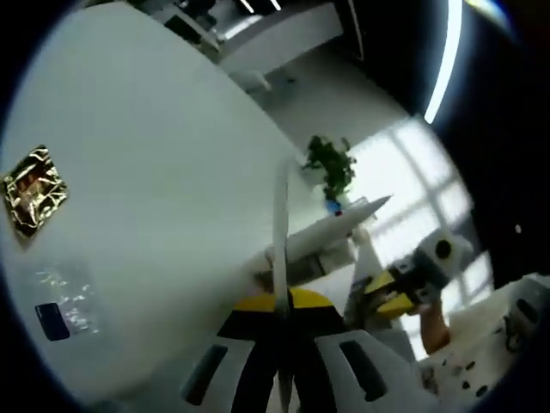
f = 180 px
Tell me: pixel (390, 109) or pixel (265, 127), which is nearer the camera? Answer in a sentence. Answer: Pixel (265, 127) is closest.
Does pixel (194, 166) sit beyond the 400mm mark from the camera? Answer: no
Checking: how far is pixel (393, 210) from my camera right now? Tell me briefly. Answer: 2092mm, roughly.
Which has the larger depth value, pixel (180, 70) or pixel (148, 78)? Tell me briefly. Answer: Pixel (180, 70).
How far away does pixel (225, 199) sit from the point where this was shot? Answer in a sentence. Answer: It's about 258mm away.
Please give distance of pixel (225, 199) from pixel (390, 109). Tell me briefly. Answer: About 2990mm apart.
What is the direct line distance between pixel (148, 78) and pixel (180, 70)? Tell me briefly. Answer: Somewhere around 176mm.
